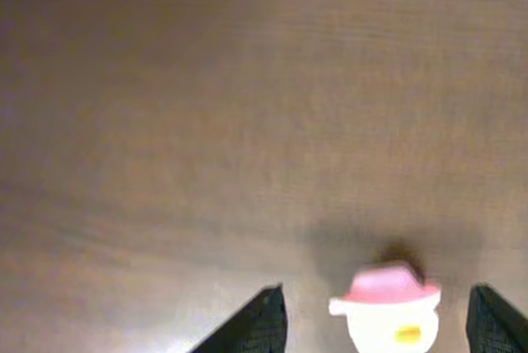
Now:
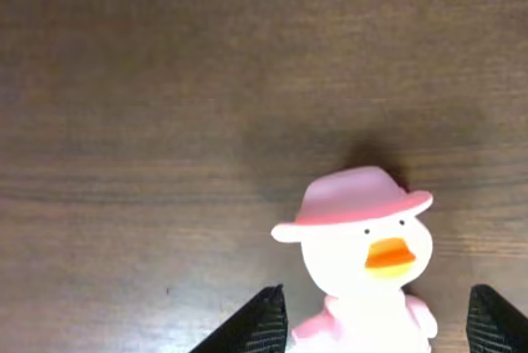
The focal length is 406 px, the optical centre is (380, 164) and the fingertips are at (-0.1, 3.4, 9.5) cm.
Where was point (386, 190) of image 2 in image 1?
[409, 283]
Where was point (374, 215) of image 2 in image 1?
[399, 300]
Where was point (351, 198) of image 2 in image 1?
[385, 287]
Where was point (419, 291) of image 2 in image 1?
out of view
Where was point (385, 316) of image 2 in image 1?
out of view
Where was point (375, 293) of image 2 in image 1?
out of view
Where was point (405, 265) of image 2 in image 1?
[419, 339]
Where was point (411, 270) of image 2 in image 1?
[422, 342]
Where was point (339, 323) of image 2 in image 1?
out of view
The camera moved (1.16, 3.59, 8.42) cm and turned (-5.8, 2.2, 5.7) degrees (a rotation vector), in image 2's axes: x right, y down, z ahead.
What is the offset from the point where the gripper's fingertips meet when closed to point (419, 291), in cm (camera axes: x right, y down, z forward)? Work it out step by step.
Match in image 1: out of view, so can't triangulate
Depth by eye: about 19.7 cm
Right of the camera = (x - centre x) * depth / focal length = (419 - 380) * 19.7 / 406 = 1.9 cm
Down from the camera = (y - centre y) * depth / focal length = (291 - 164) * 19.7 / 406 = 6.2 cm
From the fingertips = (right, down, depth) - fingertips = (1.9, 6.2, 19.7) - (-0.1, 3.4, 9.5) = (2.0, 2.8, 10.2) cm
Between the fingers? no
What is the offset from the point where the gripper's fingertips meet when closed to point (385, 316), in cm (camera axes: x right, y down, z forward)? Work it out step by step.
Match in image 1: out of view, so can't triangulate
Depth by eye: about 15.8 cm
Right of the camera = (x - centre x) * depth / focal length = (385 - 380) * 15.8 / 406 = 0.2 cm
Down from the camera = (y - centre y) * depth / focal length = (316 - 164) * 15.8 / 406 = 5.9 cm
From the fingertips = (right, down, depth) - fingertips = (0.2, 5.9, 15.8) - (-0.1, 3.4, 9.5) = (0.3, 2.5, 6.3) cm
Between the fingers? no
